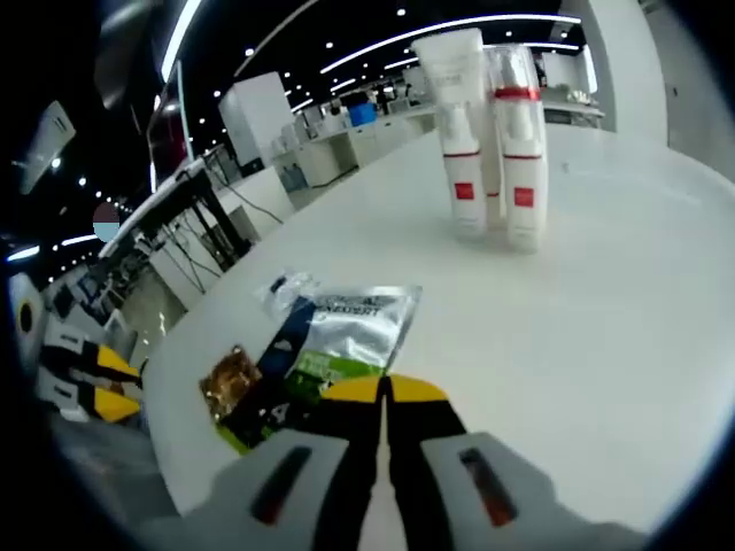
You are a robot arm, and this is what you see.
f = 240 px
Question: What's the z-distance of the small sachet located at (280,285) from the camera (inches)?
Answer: 9.5 inches

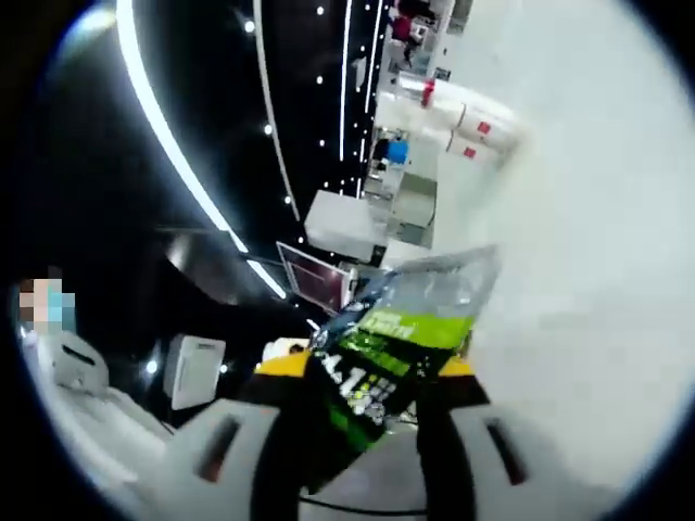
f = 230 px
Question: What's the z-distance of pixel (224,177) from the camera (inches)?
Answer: 94.8 inches

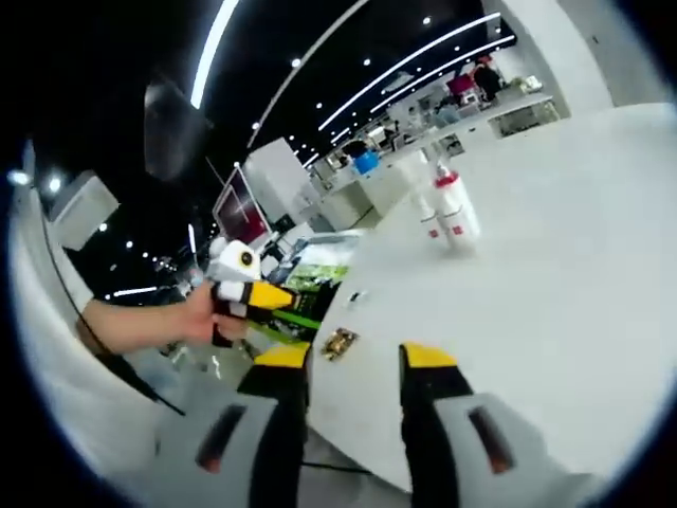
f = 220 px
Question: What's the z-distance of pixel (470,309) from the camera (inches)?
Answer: 9.7 inches

